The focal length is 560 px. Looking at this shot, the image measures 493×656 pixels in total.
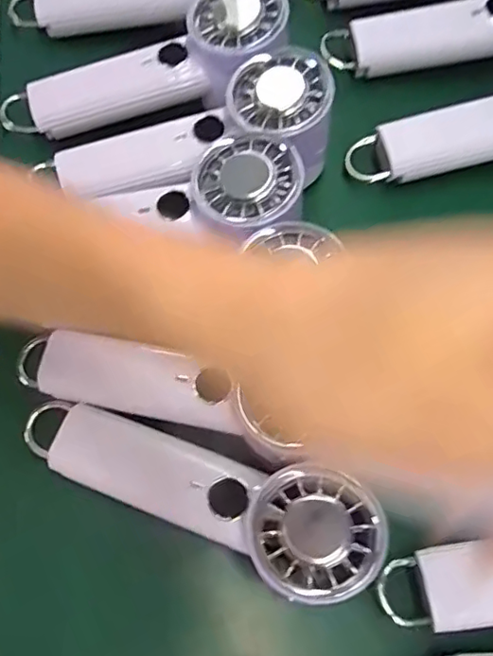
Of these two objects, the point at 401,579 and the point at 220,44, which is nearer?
the point at 401,579

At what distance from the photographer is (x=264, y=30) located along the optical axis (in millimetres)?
372

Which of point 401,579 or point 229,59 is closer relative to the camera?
point 401,579

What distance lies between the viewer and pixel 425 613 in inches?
11.12

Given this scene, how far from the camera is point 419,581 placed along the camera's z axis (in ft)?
0.950

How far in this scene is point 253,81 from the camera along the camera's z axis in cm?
36.3

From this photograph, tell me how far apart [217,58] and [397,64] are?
141mm

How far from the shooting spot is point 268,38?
1.218ft

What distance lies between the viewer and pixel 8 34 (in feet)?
1.464

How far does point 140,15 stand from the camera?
429 millimetres

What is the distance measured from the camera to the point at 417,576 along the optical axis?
291mm

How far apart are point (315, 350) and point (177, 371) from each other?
18.5 cm

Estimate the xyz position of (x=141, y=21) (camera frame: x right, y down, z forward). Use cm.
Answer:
(-7.8, -22.0, 43.1)

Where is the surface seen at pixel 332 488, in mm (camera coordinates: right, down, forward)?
(40, 77, 266)

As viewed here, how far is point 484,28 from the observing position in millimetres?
429

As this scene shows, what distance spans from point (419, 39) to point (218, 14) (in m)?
0.147

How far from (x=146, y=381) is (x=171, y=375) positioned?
0.049 feet

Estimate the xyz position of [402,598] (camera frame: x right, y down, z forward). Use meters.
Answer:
(0.081, 0.143, 0.289)

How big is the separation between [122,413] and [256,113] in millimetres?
197

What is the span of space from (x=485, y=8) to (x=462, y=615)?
0.399 metres
